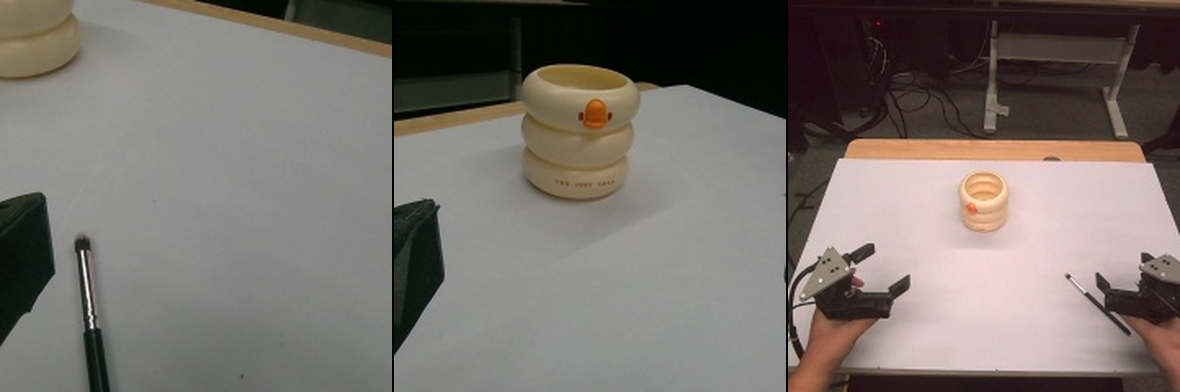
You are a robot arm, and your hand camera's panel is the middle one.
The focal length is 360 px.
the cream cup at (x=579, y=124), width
3.9 inches.
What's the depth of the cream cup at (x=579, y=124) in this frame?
10.8 inches.
